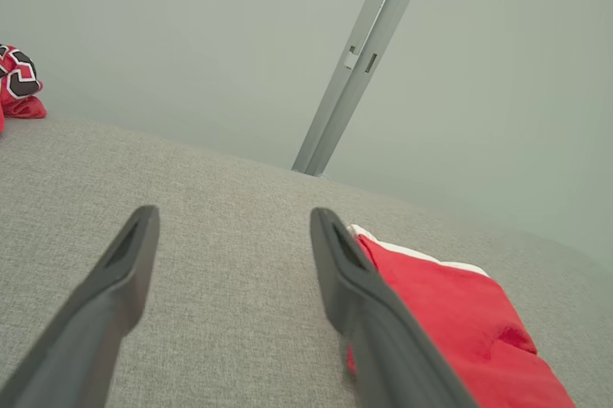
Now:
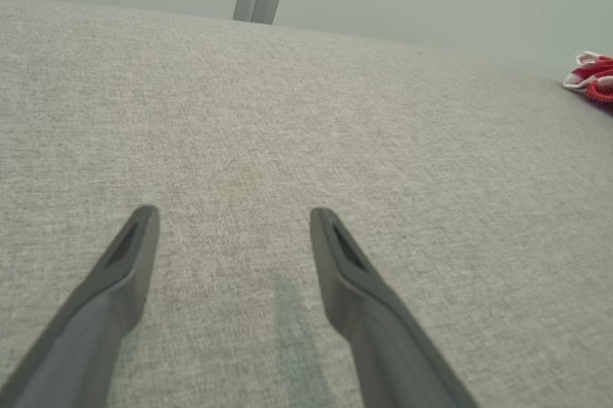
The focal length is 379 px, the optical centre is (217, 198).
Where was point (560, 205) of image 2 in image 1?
hidden
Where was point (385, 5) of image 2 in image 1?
[416, 170]
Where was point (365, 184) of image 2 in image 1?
hidden
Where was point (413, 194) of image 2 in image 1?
hidden
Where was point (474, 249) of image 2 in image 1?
hidden
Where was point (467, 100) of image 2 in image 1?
[437, 253]
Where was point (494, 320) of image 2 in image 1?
hidden
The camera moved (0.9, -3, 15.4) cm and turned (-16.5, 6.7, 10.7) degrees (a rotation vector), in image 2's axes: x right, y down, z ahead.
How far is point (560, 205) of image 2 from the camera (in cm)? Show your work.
Same point in image 1: hidden, so can't triangulate
Depth by eye ≈ 18.2 cm
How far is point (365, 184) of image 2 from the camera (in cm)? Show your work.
Same point in image 1: hidden, so can't triangulate
Depth by eye ≈ 15.8 cm
